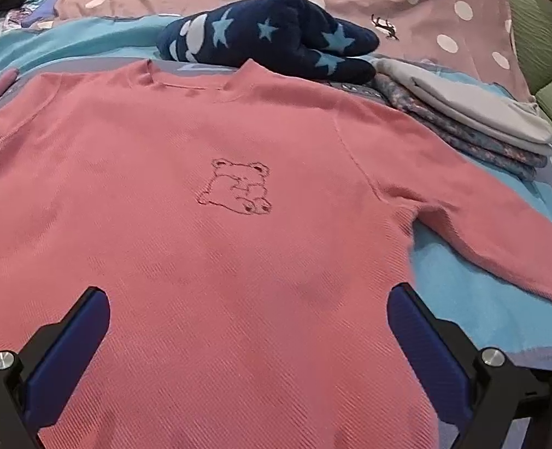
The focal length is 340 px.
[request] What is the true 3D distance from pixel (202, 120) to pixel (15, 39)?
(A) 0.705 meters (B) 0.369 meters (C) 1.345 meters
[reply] A
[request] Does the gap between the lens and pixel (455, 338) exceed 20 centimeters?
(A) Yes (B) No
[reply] B
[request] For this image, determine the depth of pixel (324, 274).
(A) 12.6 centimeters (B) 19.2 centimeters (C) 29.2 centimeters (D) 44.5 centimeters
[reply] B
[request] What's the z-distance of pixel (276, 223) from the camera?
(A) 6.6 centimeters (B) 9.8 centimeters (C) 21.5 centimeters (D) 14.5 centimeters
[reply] C
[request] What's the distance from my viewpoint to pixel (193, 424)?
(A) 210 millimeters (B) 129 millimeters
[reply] B
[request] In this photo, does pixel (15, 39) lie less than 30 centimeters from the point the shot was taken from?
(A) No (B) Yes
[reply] A
